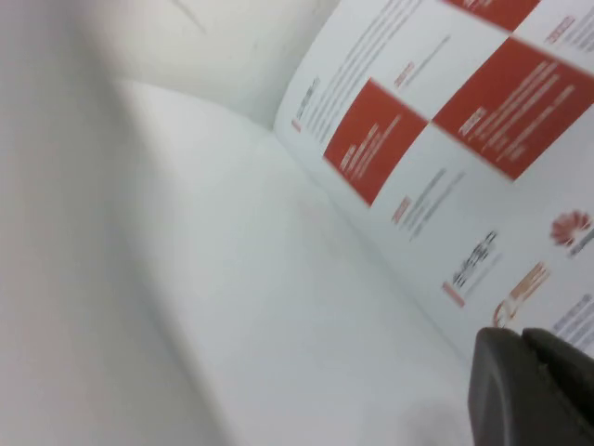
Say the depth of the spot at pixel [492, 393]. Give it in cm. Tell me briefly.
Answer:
About 9.6 cm.
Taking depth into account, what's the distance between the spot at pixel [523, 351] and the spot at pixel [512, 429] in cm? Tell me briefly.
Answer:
Estimated: 2.6 cm.
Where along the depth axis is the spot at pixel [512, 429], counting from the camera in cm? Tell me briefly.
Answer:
7.6 cm from the camera.
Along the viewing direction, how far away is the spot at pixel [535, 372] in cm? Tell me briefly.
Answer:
9.1 cm.
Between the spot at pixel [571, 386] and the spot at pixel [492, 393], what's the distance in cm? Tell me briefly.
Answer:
roughly 1.3 cm
